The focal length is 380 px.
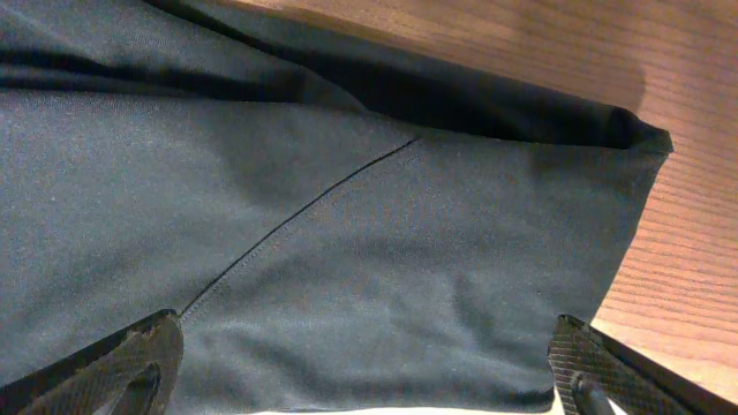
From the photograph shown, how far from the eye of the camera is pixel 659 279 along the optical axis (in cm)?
20.1

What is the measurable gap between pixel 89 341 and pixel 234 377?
0.068 meters

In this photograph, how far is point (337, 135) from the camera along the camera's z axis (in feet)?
0.483

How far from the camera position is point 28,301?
0.525 feet

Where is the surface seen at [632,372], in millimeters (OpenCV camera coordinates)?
(48, 30, 67)

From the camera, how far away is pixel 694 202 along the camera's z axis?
185mm

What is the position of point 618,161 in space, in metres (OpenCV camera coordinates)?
(0.106, -0.018, 0.155)

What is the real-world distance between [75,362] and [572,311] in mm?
201

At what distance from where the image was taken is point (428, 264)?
0.170 meters

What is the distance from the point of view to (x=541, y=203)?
162 millimetres

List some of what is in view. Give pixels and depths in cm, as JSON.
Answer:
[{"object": "black fabric", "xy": [345, 231], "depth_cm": 16.2}]

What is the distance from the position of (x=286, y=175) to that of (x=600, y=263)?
15.1 centimetres

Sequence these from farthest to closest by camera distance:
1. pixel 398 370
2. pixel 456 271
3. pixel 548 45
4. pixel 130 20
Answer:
pixel 398 370
pixel 456 271
pixel 548 45
pixel 130 20

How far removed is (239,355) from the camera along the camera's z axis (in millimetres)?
182

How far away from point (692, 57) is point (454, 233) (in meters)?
0.124

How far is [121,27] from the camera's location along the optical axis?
0.125 m

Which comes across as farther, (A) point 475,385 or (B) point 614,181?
(A) point 475,385

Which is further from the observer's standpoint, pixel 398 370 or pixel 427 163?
pixel 398 370
